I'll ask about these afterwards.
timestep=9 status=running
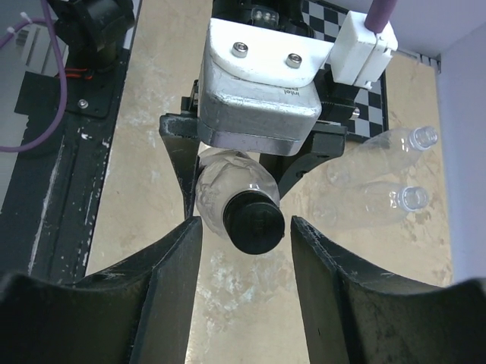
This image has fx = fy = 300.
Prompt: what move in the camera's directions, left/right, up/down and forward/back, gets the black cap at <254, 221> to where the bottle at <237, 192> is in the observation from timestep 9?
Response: 0.4 inches left / 0.6 inches up / 0.7 inches forward

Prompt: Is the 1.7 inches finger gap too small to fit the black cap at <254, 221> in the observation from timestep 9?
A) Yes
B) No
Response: B

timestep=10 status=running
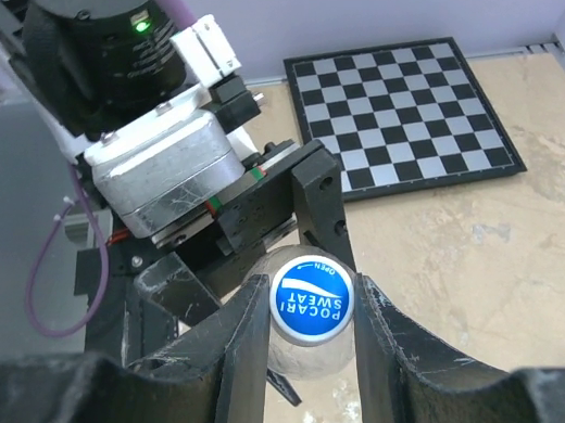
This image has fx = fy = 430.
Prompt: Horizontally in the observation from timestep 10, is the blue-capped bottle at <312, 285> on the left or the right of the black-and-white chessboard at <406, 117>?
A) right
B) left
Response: B

